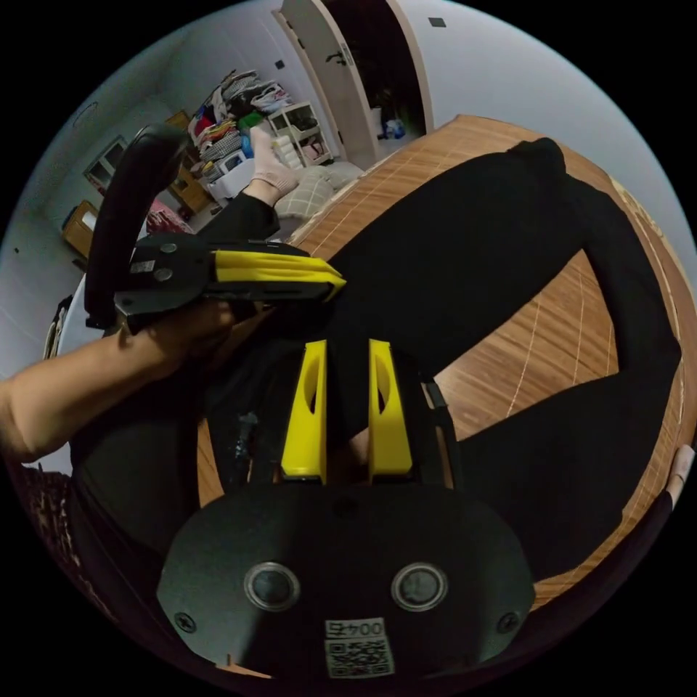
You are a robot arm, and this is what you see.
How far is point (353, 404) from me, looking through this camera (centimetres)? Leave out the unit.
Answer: 20.1
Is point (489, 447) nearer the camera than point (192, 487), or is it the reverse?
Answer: point (489, 447)
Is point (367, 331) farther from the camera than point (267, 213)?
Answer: No
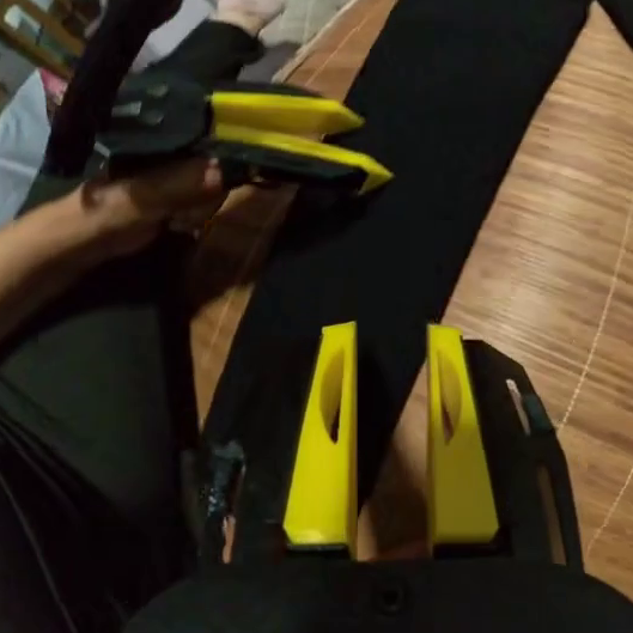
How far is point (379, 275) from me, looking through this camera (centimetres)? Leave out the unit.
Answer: 28.4
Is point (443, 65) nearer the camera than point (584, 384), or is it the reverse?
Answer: point (584, 384)
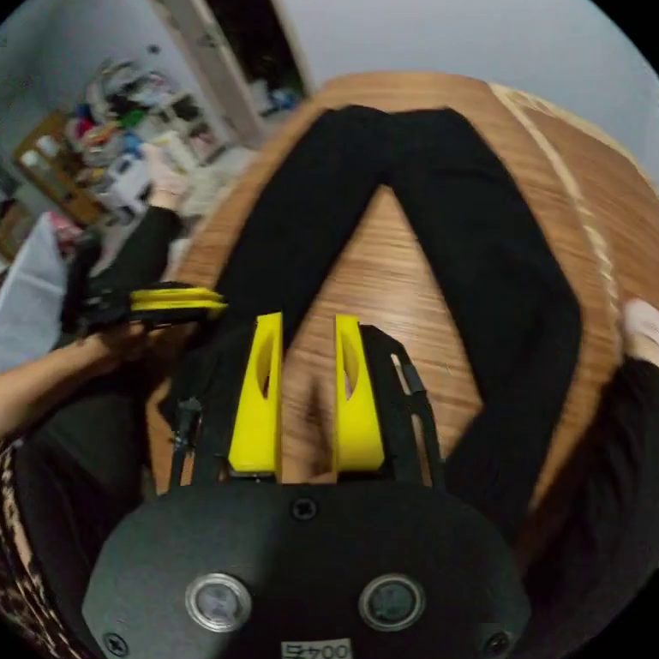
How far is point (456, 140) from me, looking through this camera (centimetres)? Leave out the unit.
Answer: 46.8
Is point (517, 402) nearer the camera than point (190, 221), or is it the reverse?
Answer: point (517, 402)
